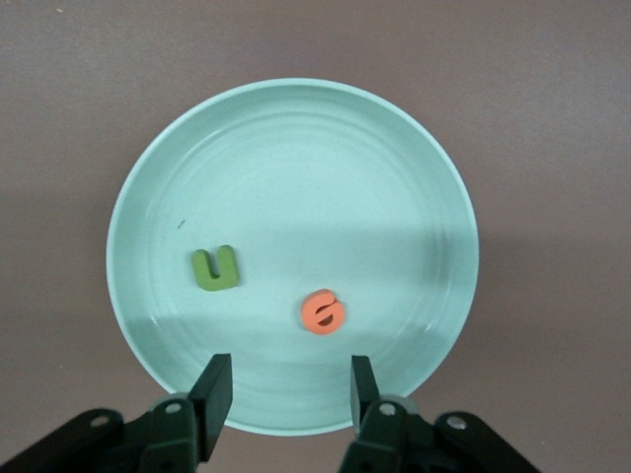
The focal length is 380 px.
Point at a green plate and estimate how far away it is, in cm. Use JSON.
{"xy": [295, 138], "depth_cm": 20.6}
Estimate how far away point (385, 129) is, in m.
0.20
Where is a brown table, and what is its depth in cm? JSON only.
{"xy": [552, 98], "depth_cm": 22.2}
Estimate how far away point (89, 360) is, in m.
0.23
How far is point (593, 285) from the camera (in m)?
0.25
